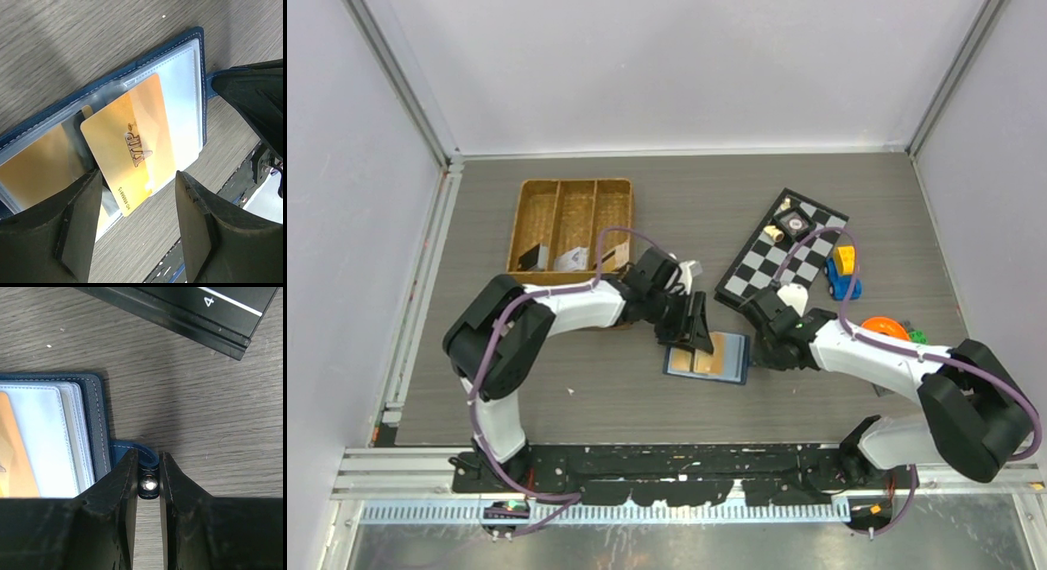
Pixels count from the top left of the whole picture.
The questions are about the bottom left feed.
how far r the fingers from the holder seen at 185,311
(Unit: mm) Around 87 mm
